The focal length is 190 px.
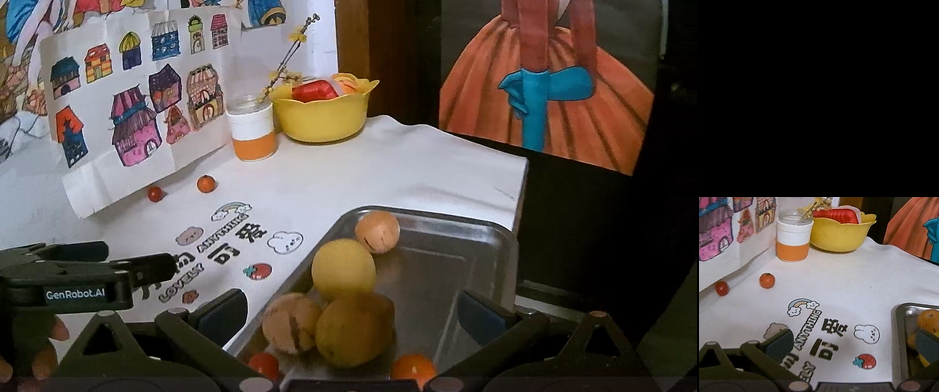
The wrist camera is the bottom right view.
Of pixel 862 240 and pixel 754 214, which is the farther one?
pixel 862 240

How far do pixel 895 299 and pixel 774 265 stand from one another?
10.53 inches

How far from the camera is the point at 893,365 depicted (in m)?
0.227

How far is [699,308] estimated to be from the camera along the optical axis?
0.266 metres

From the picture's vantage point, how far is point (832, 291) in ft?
1.184

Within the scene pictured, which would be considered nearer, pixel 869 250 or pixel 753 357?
pixel 753 357

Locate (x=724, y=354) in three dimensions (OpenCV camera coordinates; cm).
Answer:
(-4.8, 3.0, 8.4)

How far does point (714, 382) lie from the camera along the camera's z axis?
0.059 meters

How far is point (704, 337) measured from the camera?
0.759 ft

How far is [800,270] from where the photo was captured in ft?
1.350

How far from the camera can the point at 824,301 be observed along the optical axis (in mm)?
332

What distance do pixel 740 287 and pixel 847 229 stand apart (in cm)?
26.9

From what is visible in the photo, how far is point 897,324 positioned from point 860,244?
11.10 inches

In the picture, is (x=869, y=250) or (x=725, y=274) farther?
(x=869, y=250)

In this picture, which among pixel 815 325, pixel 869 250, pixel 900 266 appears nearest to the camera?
pixel 815 325

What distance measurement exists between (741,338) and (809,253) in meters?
0.299

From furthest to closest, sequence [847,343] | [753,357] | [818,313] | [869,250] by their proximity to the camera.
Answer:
[869,250] → [818,313] → [847,343] → [753,357]

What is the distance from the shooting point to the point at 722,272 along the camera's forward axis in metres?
0.288

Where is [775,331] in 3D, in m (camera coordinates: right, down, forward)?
(-0.062, 0.052, 0.265)

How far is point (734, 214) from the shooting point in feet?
0.874

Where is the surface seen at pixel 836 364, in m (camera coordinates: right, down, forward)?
(0.020, 0.087, 0.229)

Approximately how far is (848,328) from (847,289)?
0.351ft

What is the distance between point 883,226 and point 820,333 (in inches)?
26.85
